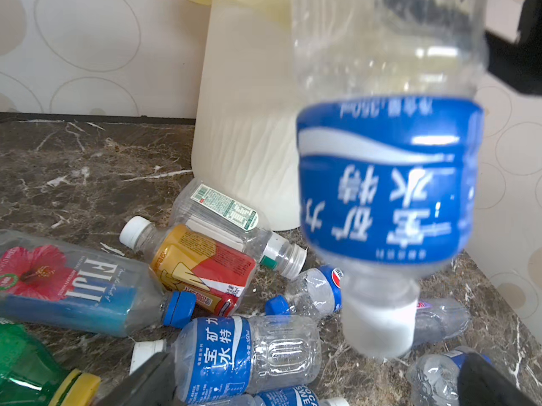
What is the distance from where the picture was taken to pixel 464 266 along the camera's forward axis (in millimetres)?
543

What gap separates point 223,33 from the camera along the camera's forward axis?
0.277 m

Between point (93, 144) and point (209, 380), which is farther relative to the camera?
point (93, 144)

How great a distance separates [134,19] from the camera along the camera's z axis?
40.3cm

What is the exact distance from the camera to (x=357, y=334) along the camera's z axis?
0.347ft

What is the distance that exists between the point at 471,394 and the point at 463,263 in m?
0.592

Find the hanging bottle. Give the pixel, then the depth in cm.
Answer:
(385, 181), 7.6 cm

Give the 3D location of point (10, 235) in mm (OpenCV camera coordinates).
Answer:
(-202, 24, 261)

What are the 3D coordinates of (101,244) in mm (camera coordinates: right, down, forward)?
(-175, 41, 332)

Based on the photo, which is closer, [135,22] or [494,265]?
[135,22]

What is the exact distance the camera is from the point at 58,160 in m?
0.375

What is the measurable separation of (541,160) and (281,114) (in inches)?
23.13

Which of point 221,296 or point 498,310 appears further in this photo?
point 498,310

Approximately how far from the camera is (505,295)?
583 mm

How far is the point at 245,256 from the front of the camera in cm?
31.2

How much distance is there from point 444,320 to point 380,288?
36.3 centimetres

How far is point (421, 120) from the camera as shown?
0.072m

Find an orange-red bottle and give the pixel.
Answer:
(203, 270)

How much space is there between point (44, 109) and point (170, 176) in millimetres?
183
